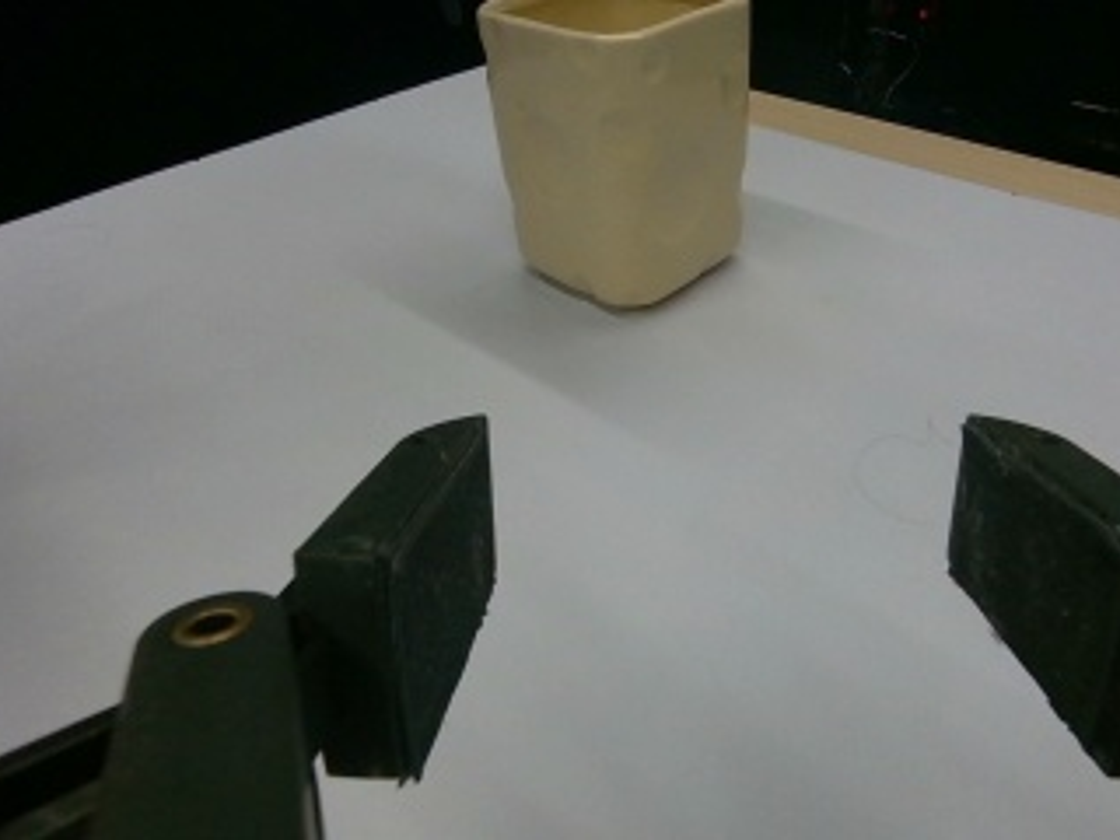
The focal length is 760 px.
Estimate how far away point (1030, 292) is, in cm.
31.7
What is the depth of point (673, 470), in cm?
24.7
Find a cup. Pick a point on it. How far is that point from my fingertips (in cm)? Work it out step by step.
Where the fingertips would meet: at (720, 463), depth: about 11.2 cm
Cup: at (617, 75), depth: about 24.7 cm
Ahead = object depth - fingertip depth = 24.7 - 11.2 = 13.5 cm
Right of the fingertips: about -2.3 cm
Down from the fingertips: about -11.8 cm
Distance = sqrt(ahead^2 + right^2 + down^2) = sqrt(13.5^2 + (-2.3)^2 + (-11.8)^2) = 18.1 cm
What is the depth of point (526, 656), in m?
0.20
